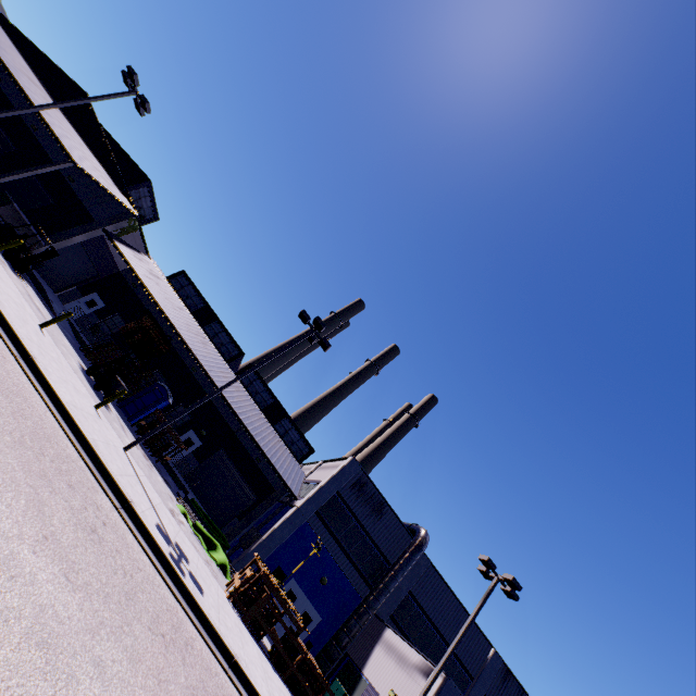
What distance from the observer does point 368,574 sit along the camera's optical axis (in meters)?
22.8

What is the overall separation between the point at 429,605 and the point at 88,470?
23480mm

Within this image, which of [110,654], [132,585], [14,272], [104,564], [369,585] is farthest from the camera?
[369,585]

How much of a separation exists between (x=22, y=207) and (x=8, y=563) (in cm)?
3015

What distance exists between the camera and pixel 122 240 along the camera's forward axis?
90.0 feet

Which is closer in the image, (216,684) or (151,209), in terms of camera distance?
(216,684)

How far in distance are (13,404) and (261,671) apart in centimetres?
1073

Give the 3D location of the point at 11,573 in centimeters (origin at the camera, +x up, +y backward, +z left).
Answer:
(-263, -405, 392)

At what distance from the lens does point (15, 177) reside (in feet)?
62.3

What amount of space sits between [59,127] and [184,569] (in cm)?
2749

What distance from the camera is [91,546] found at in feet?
21.1

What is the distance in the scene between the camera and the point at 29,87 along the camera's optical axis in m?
22.4

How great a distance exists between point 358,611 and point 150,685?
19.3 meters

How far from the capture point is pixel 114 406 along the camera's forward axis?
69.3 ft

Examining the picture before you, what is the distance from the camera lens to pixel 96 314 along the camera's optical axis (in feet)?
94.7

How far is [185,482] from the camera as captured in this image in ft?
89.0

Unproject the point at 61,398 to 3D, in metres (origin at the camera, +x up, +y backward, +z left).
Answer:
(-1.43, -9.81, 8.08)

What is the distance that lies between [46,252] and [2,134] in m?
14.6

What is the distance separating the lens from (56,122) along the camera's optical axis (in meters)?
22.5

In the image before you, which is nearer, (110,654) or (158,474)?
(110,654)

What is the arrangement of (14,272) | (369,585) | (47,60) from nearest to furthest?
(14,272), (369,585), (47,60)

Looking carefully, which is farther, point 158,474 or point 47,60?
point 47,60

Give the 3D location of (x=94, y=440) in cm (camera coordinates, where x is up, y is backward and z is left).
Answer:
(-274, -1026, 748)
